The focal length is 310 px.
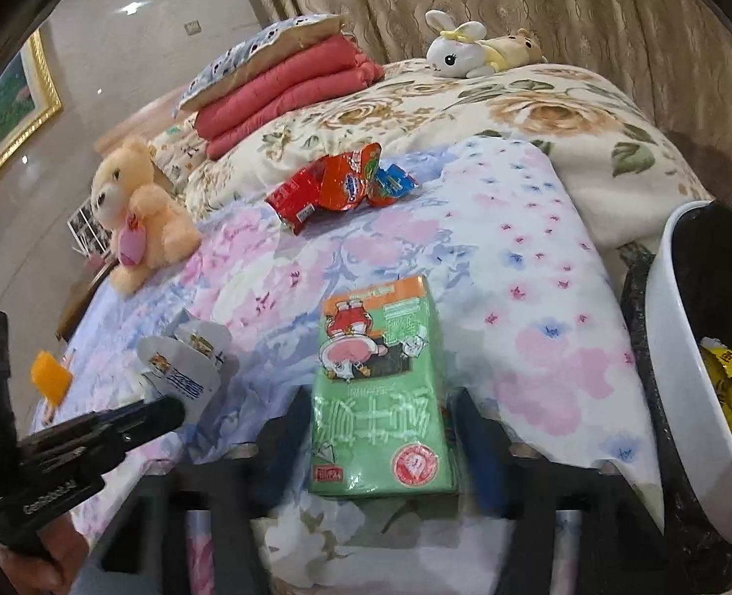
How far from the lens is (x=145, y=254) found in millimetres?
357

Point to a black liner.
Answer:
(644, 369)

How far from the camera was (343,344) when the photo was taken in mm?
118

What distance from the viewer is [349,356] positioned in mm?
114

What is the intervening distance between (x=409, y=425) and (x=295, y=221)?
205 mm

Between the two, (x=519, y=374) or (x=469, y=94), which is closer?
(x=519, y=374)

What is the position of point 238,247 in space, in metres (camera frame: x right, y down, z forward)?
(-0.140, -0.056, 0.312)

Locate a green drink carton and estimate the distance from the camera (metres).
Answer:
(374, 350), 0.112 metres

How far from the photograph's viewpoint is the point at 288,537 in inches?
3.80

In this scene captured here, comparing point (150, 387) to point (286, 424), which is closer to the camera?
point (286, 424)

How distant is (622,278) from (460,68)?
1.854ft

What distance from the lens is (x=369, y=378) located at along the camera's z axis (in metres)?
0.10

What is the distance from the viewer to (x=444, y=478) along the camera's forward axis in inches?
2.94

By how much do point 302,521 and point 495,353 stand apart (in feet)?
0.37

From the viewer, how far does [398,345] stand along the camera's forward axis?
109mm

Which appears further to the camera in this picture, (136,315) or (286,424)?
(136,315)

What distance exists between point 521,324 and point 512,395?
37 mm

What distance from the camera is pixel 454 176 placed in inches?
9.91

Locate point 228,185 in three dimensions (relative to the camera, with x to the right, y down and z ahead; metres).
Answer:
(-0.343, -0.281, 0.666)
